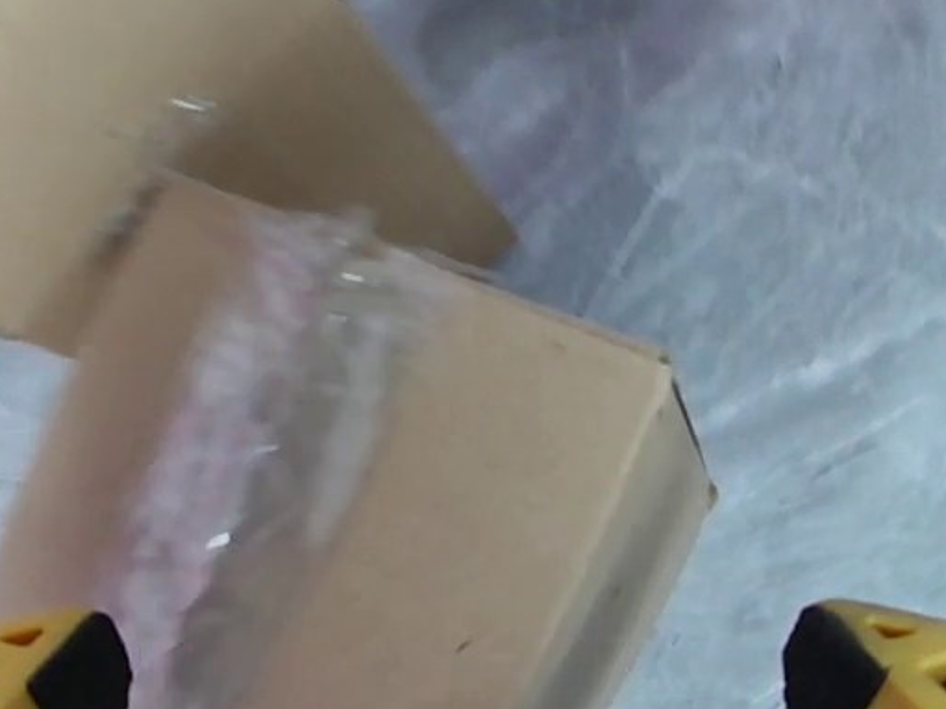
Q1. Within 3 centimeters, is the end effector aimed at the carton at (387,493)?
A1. Yes

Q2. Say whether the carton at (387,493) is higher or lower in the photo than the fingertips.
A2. Higher

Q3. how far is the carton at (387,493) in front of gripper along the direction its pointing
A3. About 44 millimeters

